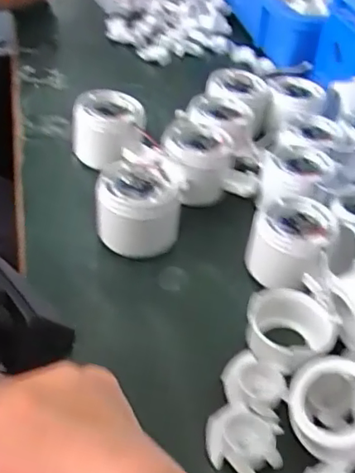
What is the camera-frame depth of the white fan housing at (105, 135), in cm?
50.9
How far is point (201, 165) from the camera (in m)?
0.465
